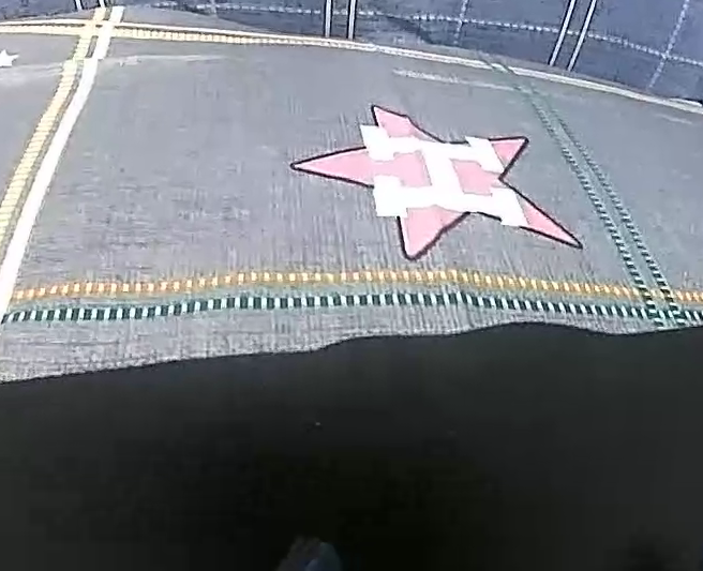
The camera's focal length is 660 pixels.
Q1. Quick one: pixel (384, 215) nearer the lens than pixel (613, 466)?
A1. No

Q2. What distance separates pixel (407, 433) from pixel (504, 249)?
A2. Around 10.5 cm

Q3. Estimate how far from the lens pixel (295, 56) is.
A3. Around 32.4 cm

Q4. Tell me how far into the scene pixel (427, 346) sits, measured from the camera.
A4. Around 15.9 cm

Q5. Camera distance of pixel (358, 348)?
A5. Around 15.6 cm

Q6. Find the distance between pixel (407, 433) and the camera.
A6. Around 14.1 cm

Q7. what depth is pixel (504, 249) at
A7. Around 22.7 cm

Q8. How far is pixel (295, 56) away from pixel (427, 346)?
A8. Around 21.8 cm

